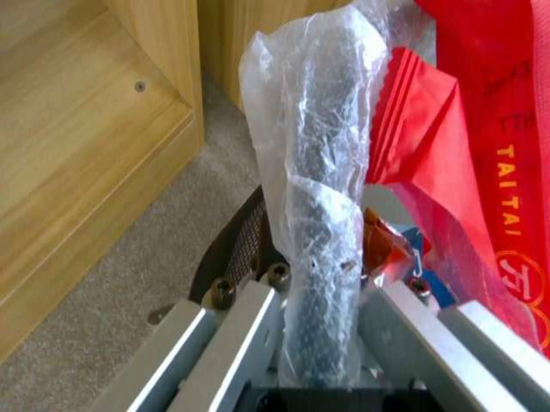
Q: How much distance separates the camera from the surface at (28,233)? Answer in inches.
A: Maybe 12.3 inches.
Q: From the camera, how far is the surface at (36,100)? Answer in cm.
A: 35.8 centimeters.
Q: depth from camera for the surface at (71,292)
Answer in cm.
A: Estimated at 38.4 centimeters.
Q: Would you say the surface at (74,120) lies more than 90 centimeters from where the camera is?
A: No
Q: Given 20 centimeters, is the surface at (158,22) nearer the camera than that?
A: No
